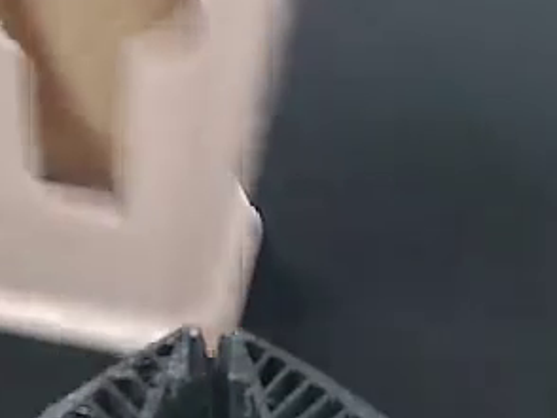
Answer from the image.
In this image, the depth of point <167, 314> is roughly 23.7 centimeters.
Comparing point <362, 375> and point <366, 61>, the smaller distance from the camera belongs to point <362, 375>.
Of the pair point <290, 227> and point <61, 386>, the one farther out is point <290, 227>.
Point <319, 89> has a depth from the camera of 29.9 centimeters.
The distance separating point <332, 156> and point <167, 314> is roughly 8.0 centimeters.
